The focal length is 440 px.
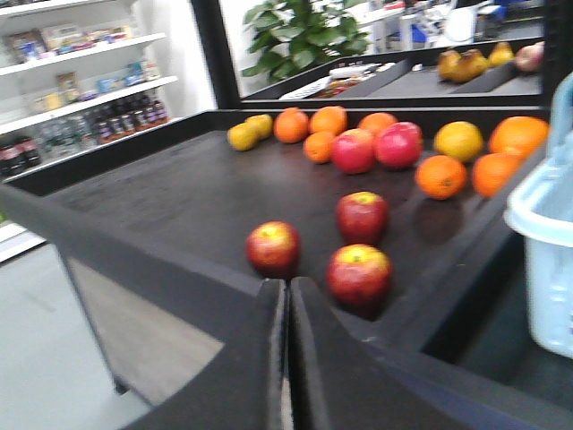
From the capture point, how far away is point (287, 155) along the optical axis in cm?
116.8

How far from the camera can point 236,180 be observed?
3.474 ft

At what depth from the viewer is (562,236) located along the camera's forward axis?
338mm

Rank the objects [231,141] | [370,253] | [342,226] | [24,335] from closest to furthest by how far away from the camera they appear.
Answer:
[370,253] → [342,226] → [231,141] → [24,335]

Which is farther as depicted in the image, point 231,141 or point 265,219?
point 231,141

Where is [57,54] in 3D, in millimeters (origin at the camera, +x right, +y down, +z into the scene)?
(-1434, -941, 2842)

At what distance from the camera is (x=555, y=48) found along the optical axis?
2.749 ft

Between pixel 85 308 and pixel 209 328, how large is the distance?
902 mm

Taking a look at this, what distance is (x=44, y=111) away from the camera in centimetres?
284.9

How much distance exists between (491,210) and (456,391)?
29.7 cm

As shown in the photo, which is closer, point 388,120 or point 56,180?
point 388,120

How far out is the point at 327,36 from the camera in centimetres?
278.5

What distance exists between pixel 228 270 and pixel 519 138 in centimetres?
55.4

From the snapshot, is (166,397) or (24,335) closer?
(166,397)

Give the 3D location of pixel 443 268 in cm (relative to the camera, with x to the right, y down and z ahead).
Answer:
(16.6, 6.9, 46.1)

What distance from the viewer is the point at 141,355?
1.122 m

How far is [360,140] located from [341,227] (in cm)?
32.2

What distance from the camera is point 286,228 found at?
23.73 inches

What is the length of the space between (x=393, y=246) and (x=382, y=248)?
0.051 ft

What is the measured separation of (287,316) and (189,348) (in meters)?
0.846

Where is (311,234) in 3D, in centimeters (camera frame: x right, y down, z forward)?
(4.5, 5.3, 73.1)

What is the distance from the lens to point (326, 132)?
104.5 cm

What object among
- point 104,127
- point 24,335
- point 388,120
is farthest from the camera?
point 104,127
